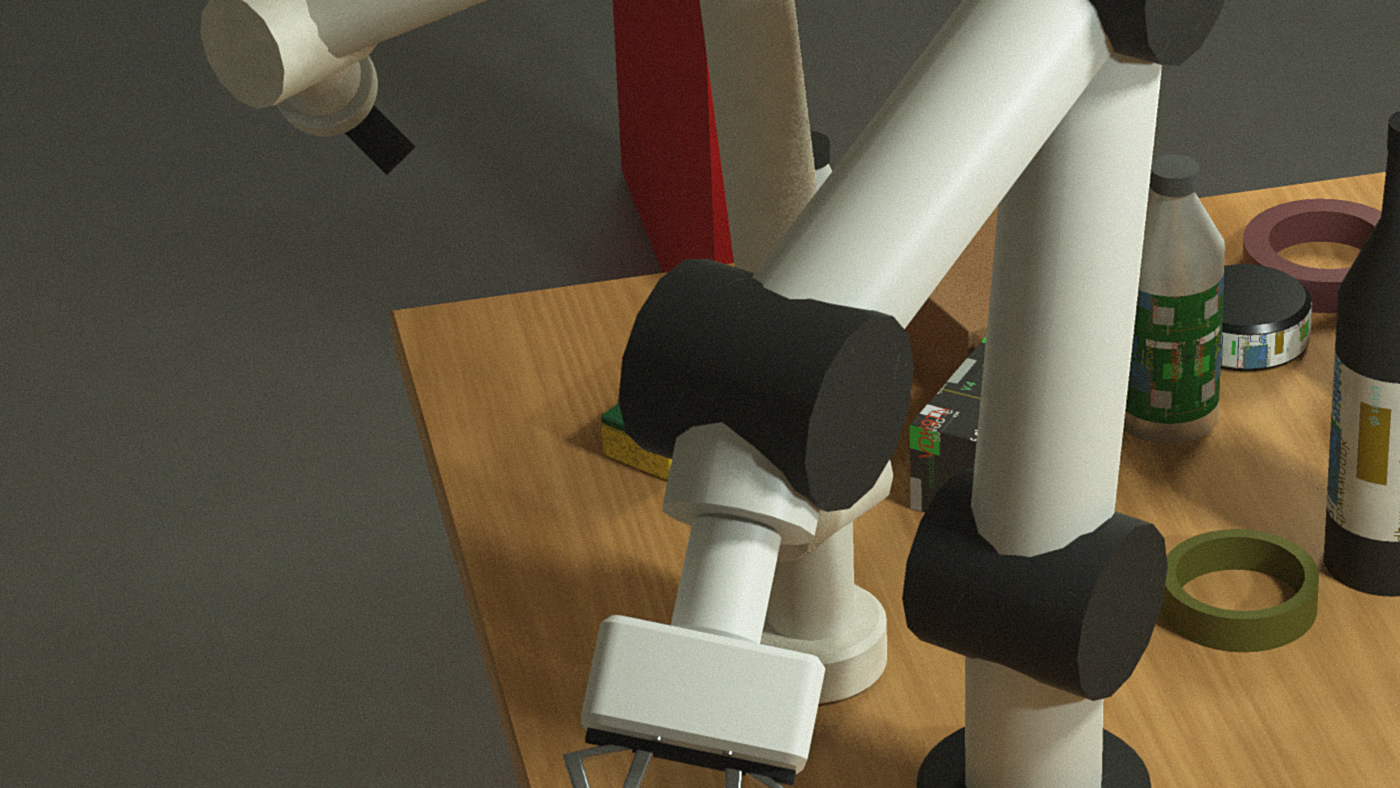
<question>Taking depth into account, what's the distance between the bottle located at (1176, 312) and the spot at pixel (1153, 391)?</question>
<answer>approximately 0.2 feet</answer>
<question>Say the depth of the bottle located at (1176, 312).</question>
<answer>approximately 8.4 feet</answer>
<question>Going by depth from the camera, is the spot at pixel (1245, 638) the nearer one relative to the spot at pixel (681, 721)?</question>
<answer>no</answer>
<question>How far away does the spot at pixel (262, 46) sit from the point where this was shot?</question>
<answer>approximately 7.3 feet</answer>
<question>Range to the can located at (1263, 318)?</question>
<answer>approximately 8.8 feet</answer>
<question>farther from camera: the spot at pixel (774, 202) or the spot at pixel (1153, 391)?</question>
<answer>the spot at pixel (1153, 391)</answer>
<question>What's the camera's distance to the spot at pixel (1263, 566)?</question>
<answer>approximately 8.2 feet</answer>
